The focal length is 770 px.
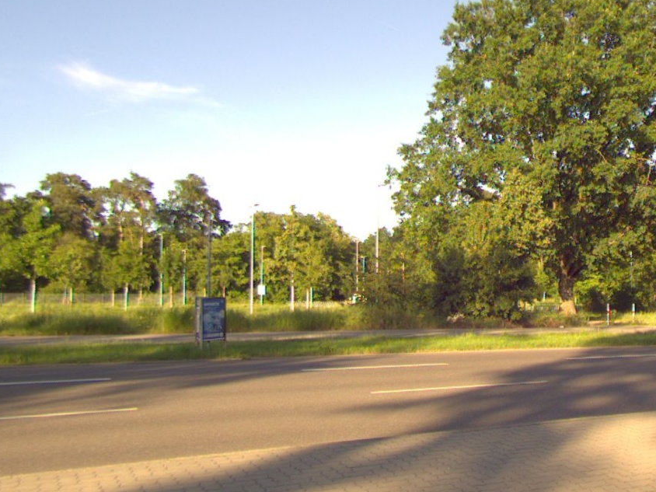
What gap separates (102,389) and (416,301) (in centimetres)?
1914

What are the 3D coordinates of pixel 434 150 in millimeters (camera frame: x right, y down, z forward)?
(6360, -5474, 45388)

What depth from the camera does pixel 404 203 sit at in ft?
145

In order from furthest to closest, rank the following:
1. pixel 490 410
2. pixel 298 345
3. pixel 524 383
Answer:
pixel 298 345 → pixel 524 383 → pixel 490 410

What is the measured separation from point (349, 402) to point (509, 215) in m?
25.7

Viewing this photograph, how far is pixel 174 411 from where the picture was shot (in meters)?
8.67

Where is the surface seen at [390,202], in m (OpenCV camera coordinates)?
(3.82, -2.51, 46.08)

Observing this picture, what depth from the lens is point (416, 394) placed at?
9520mm

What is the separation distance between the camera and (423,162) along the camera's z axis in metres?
48.6

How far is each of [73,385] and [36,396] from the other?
946mm

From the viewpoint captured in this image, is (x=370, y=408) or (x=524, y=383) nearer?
(x=370, y=408)

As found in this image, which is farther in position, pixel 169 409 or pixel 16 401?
pixel 16 401

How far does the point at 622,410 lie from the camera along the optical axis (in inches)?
282

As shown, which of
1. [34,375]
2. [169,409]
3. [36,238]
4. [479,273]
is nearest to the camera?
[169,409]

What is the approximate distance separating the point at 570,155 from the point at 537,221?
49.2 feet

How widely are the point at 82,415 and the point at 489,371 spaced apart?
19.8 feet

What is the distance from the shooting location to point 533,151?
4077 centimetres

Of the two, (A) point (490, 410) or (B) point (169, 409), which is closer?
(A) point (490, 410)

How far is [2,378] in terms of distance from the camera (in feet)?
39.3

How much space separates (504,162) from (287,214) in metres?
15.1

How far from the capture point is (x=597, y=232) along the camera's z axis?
4385 centimetres

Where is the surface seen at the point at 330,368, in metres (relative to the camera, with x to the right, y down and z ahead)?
(0.07, 1.91, 12.57)

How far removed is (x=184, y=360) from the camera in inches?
580
